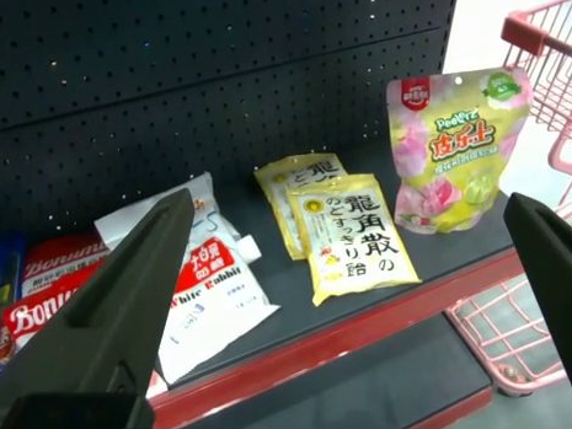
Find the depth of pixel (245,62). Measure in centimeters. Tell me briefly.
53.1cm from the camera.

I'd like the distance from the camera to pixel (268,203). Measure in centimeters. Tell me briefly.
Somewhere near 59.4cm.

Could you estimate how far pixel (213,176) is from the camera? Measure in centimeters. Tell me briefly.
It's 62.0cm away.

